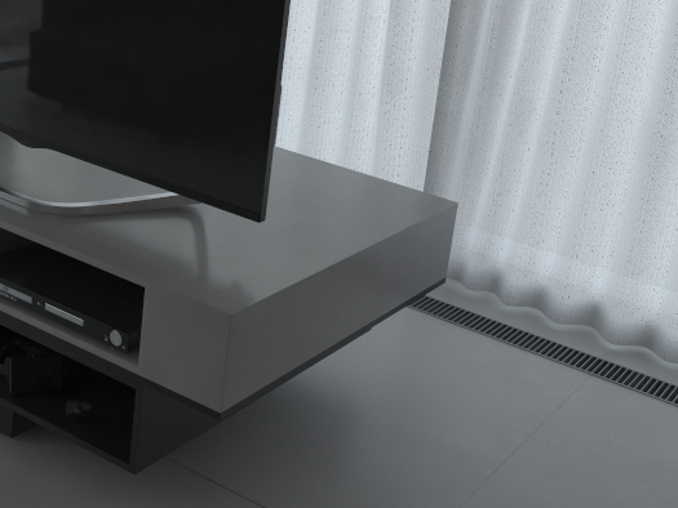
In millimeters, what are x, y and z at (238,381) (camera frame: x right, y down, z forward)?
(-177, 220, 2038)

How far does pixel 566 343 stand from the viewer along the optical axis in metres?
3.23

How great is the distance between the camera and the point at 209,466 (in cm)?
244

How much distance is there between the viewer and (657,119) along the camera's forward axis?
2994 mm

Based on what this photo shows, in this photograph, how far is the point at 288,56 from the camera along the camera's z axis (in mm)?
3629

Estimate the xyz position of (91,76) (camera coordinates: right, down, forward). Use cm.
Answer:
(-50, -36, 227)

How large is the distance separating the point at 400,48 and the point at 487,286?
0.76 meters

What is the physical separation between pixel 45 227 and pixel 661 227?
170 cm

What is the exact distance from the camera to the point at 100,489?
2.32m

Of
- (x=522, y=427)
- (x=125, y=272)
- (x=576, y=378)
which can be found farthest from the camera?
(x=576, y=378)

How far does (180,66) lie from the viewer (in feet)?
7.01

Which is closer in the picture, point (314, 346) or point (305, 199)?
point (314, 346)

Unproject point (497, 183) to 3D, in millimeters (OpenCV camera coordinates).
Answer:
(460, -205, 3310)

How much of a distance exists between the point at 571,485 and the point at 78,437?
1065mm

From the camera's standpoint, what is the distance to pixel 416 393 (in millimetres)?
2849

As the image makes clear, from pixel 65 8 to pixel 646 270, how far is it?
1739 millimetres

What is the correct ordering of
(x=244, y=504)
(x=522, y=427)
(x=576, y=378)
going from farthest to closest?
(x=576, y=378) → (x=522, y=427) → (x=244, y=504)

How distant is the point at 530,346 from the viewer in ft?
10.6

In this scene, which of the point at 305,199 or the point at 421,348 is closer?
the point at 305,199

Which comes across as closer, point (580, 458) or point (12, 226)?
point (12, 226)

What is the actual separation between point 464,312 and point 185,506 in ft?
4.14

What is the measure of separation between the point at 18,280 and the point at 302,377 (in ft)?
2.78

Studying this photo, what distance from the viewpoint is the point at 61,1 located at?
2259mm
